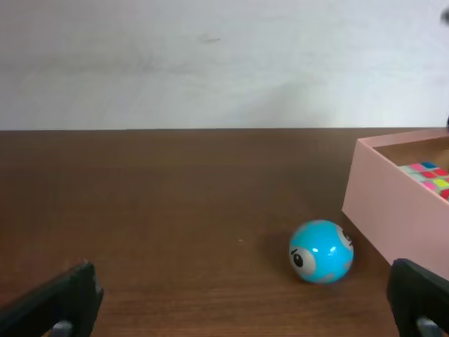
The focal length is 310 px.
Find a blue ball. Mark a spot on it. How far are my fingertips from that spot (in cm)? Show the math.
Where the fingertips would meet: pixel (244, 276), depth ≈ 9.5 cm
Blue ball: pixel (322, 249), depth ≈ 26.5 cm
Forward = object depth - fingertip depth = 26.5 - 9.5 = 17.0 cm
Right of the fingertips ≈ 6.6 cm
Down from the fingertips ≈ 3.6 cm
Distance = sqrt(forward^2 + right^2 + down^2) = sqrt(17.0^2 + 6.6^2 + 3.6^2) = 18.6 cm
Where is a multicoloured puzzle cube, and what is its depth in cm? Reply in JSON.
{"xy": [434, 177], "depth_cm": 35.3}
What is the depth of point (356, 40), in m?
0.551
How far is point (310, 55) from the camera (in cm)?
56.1
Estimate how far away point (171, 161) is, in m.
0.502
